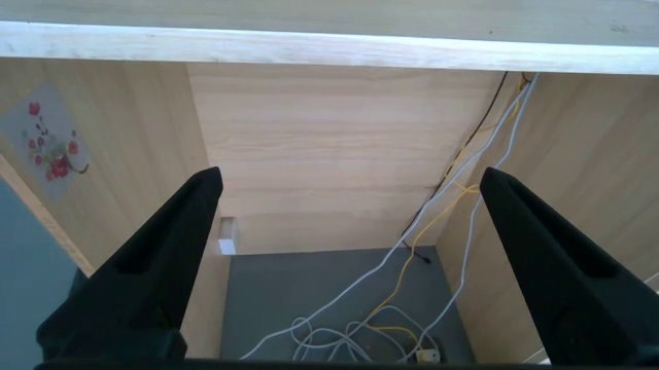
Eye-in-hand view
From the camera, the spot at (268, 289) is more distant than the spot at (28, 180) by 76.0 centimeters.
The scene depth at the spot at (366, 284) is 108.4 centimeters.
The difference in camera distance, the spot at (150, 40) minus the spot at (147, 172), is -28.8 centimeters.
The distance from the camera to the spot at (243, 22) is 19.0 centimeters.
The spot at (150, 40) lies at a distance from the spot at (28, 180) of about 19.8 centimeters.
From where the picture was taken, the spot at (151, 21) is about 18.4 centimeters away.
